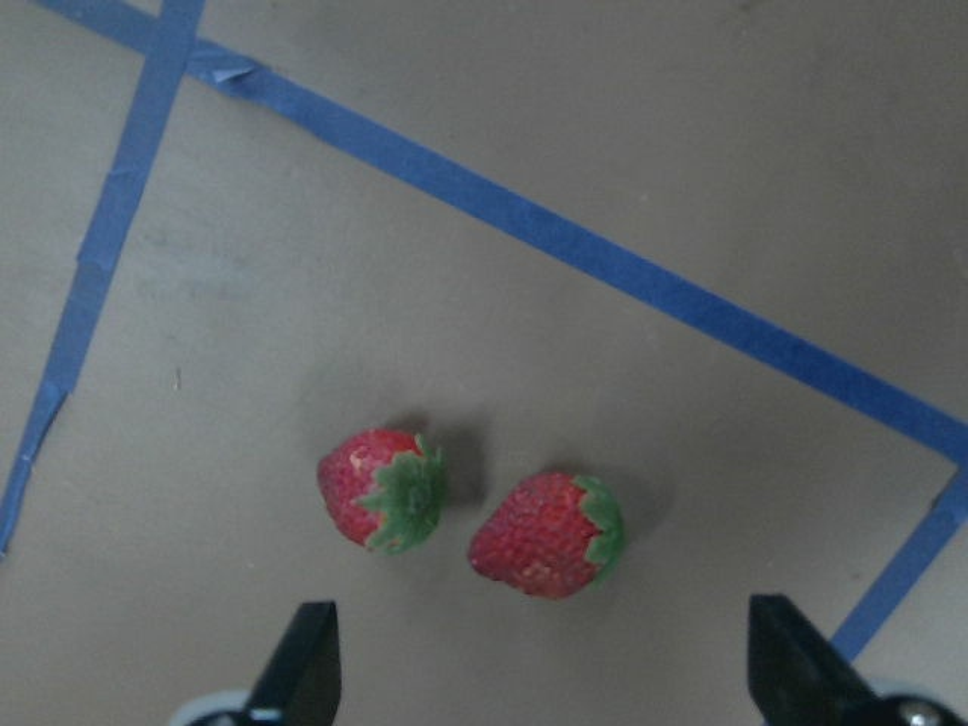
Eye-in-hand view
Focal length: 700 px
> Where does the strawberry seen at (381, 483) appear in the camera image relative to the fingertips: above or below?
Above
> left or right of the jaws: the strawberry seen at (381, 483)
Left
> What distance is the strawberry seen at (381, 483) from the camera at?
0.169 m
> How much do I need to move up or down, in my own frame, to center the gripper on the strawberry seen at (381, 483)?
0.028 m up
